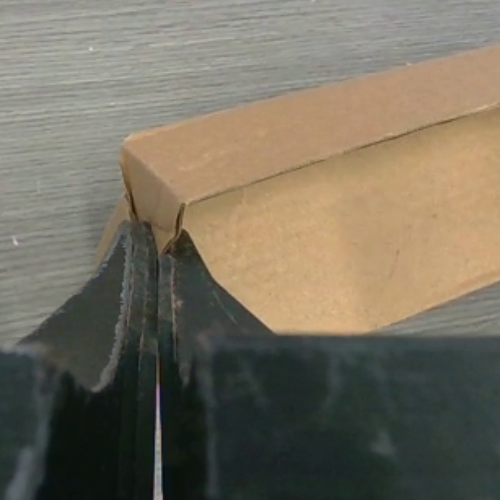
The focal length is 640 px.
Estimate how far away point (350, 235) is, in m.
0.159
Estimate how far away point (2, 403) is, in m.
0.033
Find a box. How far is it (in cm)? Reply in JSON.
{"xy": [352, 206], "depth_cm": 16.2}
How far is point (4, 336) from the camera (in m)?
0.227
